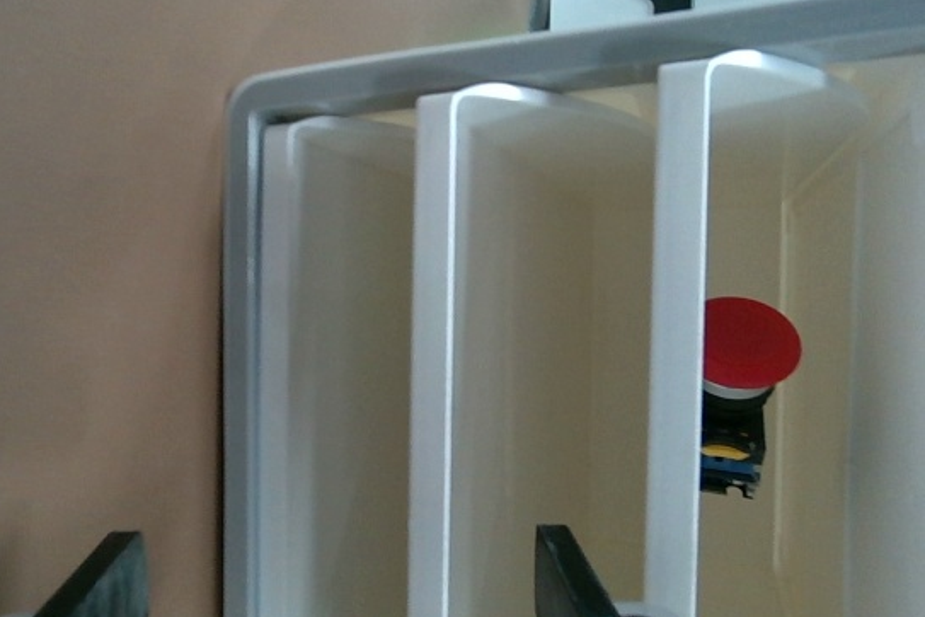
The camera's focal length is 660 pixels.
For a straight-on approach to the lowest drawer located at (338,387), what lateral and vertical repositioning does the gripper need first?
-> 8 mm to the left, 17 mm up.
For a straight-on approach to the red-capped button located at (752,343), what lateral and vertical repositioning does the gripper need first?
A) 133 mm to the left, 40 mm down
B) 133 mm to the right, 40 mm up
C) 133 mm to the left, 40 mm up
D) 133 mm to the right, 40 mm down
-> B) 133 mm to the right, 40 mm up
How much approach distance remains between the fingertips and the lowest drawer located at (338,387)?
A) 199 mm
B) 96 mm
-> B) 96 mm
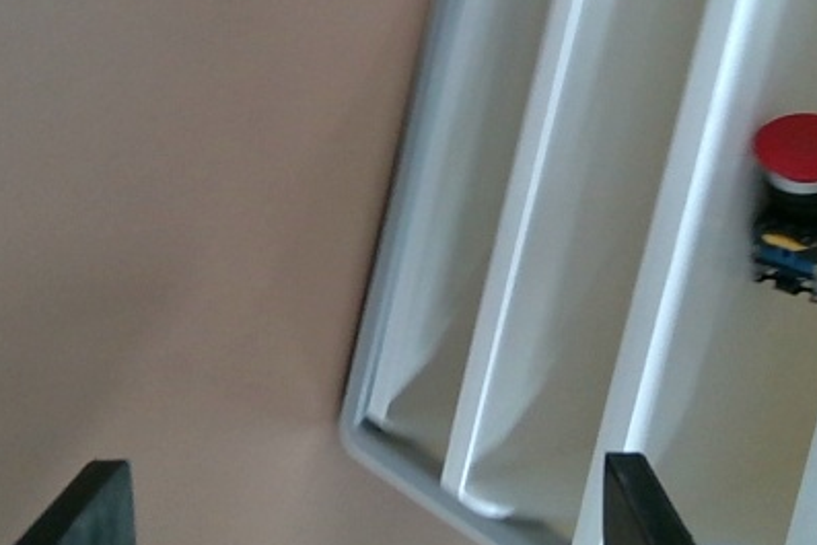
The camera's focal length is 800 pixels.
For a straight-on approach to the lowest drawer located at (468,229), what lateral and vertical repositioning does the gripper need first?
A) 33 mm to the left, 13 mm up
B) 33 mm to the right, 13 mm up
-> B) 33 mm to the right, 13 mm up
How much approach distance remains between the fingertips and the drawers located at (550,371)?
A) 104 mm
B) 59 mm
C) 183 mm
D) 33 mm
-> C) 183 mm
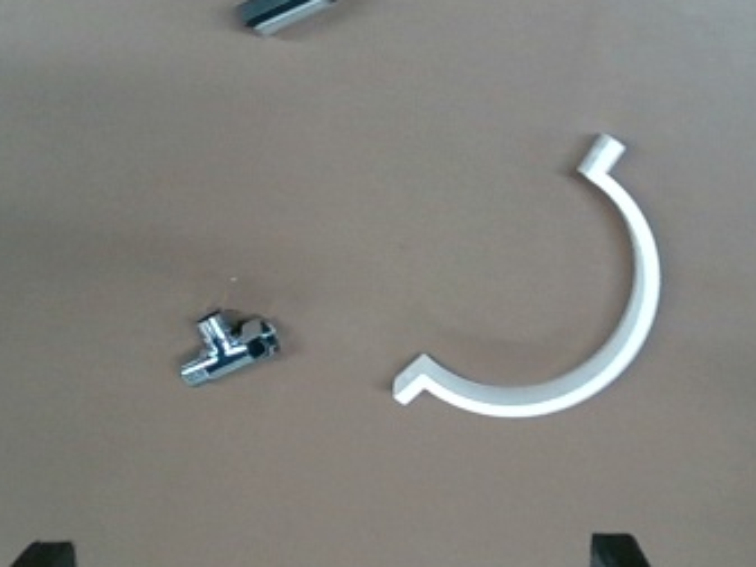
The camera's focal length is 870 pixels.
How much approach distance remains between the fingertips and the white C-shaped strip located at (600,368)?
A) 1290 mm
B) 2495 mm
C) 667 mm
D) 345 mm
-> D) 345 mm
